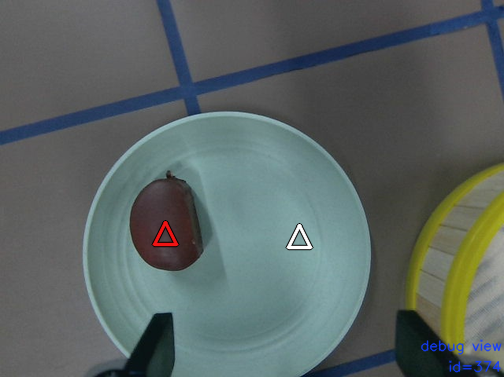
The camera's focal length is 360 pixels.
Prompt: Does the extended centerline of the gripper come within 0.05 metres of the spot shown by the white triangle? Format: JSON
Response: {"answer": true}

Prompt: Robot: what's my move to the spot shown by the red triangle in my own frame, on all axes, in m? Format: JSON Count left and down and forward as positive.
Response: {"left_m": 0.069, "down_m": -0.022, "forward_m": 0.075}

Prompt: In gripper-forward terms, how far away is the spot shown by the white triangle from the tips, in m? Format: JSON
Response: {"answer_m": 0.117}

